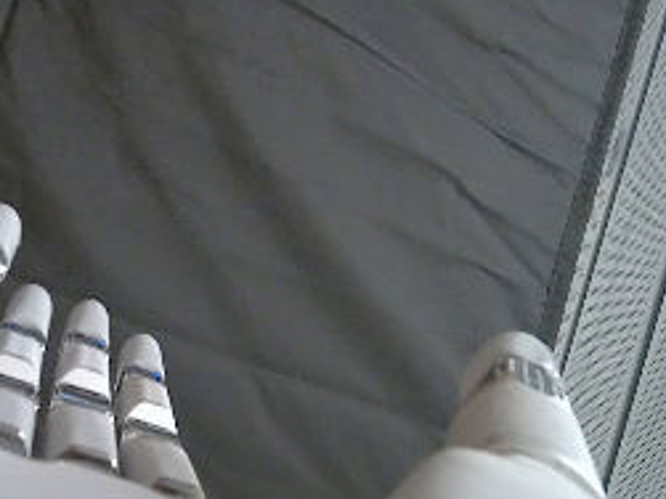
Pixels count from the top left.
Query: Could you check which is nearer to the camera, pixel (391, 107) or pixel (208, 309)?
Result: Pixel (208, 309) is closer to the camera.
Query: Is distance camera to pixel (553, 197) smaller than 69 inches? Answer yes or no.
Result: yes
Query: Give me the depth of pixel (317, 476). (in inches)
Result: Looks like 28.1 inches.
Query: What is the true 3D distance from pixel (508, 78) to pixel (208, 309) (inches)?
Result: Around 19.7 inches, point to point.
